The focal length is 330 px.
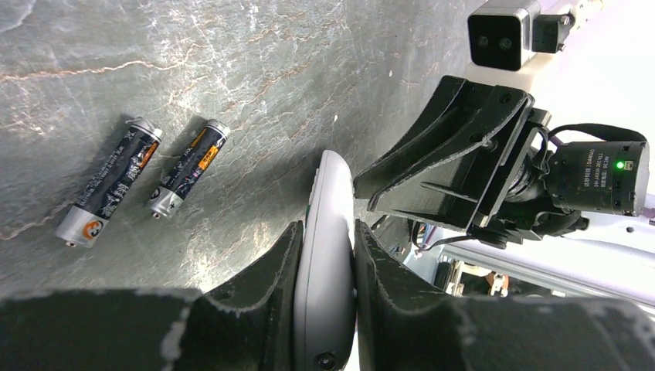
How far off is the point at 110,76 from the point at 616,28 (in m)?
0.795

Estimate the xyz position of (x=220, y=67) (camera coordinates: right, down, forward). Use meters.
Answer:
(-0.045, -0.047, 0.133)

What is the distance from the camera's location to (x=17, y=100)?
0.082 m

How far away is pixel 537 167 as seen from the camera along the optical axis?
10.69 inches

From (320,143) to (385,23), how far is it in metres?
0.120

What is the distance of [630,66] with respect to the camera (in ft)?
1.954

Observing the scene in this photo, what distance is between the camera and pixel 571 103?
65.5 centimetres

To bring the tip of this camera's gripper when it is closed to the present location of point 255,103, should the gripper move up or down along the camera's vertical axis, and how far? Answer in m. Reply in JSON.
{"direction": "up", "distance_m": 0.058}

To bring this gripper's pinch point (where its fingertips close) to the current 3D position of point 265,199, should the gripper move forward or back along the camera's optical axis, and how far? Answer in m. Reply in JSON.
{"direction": "forward", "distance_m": 0.030}

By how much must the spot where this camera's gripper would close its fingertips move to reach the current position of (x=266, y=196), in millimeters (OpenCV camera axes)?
(-33, -14, 32)

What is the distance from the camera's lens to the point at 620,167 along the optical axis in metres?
0.235

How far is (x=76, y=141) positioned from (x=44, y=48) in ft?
0.082

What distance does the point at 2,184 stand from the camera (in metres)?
0.084

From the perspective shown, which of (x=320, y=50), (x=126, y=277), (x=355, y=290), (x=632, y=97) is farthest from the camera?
(x=632, y=97)

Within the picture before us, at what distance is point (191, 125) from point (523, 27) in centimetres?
21.5

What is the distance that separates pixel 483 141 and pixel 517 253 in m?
0.727

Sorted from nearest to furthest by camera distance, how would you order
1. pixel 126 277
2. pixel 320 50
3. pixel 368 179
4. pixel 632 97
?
pixel 126 277
pixel 320 50
pixel 368 179
pixel 632 97

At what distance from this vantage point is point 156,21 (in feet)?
0.351

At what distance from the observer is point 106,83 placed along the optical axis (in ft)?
0.323

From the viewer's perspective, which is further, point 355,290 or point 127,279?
point 127,279

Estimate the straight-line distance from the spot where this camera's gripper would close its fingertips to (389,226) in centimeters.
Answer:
26.0

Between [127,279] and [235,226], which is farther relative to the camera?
[235,226]

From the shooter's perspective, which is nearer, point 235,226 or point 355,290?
point 355,290

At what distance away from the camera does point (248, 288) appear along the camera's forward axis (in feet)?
0.245

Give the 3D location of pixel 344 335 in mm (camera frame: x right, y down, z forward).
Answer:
(3, 43, 95)

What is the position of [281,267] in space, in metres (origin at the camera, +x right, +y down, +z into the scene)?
(-0.014, 0.022, 0.091)

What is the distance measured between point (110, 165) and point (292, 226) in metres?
0.065
